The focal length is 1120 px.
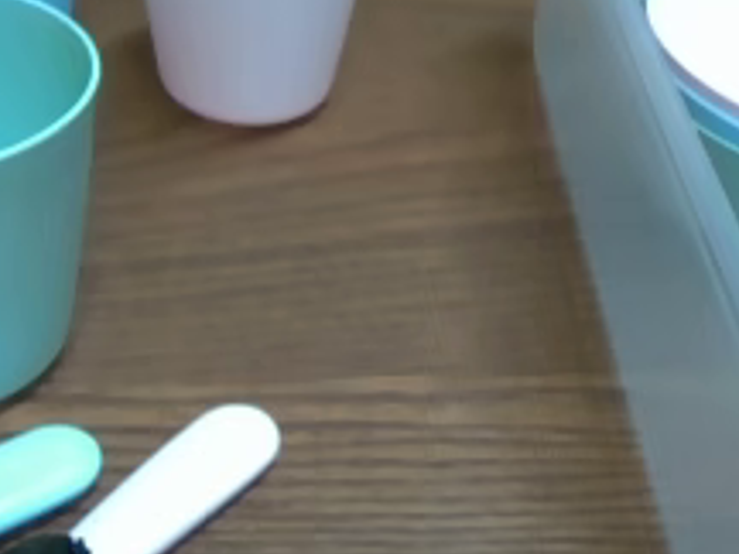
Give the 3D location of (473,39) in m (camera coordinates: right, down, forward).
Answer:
(0.043, -0.097, 0.455)

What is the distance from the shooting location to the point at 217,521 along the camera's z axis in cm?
28.3

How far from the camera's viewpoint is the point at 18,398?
306mm

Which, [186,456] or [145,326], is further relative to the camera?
[145,326]

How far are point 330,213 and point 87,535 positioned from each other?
5.20 inches

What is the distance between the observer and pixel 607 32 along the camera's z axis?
0.986 feet

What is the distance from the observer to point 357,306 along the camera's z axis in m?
0.34

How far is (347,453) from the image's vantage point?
0.30 m

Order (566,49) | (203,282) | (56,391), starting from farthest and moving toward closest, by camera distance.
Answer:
(566,49)
(203,282)
(56,391)

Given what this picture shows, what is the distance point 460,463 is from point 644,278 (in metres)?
0.07

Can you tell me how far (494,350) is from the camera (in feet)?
1.08

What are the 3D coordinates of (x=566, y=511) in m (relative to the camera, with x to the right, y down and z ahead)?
(0.051, 0.061, 0.290)

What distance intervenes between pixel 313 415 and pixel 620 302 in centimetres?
8.8

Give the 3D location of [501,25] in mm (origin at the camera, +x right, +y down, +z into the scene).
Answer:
(55, -106, 464)

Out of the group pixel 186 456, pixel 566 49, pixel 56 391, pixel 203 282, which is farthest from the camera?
pixel 566 49

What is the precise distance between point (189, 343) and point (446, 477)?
3.15 inches

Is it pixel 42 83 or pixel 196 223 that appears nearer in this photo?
pixel 42 83

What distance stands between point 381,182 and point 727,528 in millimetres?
184

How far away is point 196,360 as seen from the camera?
0.32 m

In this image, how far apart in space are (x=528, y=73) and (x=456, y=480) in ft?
0.66

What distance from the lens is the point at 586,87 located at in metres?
0.34

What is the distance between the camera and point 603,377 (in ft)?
1.06
